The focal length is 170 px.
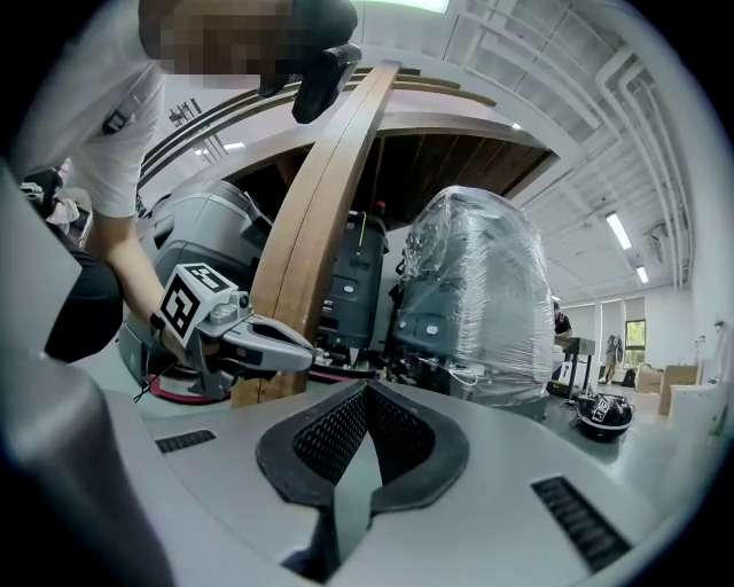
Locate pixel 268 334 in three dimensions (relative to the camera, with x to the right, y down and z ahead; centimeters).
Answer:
(-14.3, 5.5, 22.5)

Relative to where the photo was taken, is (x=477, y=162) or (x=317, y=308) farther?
(x=477, y=162)

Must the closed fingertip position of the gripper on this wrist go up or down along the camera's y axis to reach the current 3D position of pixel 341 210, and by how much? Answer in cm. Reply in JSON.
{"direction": "up", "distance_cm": 28.6}

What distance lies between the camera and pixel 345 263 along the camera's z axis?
1.003 m

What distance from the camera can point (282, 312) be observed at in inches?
14.15

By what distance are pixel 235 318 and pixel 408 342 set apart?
0.688 metres

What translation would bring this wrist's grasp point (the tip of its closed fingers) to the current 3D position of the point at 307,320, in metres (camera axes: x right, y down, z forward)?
(-0.130, 0.002, 0.269)

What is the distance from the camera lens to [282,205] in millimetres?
399

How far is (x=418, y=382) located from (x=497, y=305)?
1.443ft

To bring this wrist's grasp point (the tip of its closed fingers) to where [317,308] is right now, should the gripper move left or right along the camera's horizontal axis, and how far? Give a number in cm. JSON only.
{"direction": "left", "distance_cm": 12.7}

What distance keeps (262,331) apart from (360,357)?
0.894 metres

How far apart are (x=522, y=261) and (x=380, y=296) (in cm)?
133.2

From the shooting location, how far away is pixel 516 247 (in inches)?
22.59

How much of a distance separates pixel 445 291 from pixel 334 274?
0.617 meters

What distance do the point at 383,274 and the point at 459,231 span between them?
1.236m

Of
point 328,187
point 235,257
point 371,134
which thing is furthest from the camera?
point 371,134

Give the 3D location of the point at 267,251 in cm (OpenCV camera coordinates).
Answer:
(-24.3, -10.6, 37.6)

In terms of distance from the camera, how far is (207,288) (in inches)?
6.08

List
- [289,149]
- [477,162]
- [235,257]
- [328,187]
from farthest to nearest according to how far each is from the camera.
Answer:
[477,162] → [289,149] → [235,257] → [328,187]

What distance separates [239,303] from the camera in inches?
7.83

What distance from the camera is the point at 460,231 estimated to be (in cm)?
63.1

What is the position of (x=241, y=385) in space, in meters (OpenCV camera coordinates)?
(-0.295, 0.208, 0.321)

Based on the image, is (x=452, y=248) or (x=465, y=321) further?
(x=452, y=248)

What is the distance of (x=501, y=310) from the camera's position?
51.6 centimetres

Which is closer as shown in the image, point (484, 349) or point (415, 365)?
point (484, 349)

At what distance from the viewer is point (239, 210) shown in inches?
17.31

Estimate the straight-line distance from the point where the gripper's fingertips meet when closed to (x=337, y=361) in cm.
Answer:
91.3
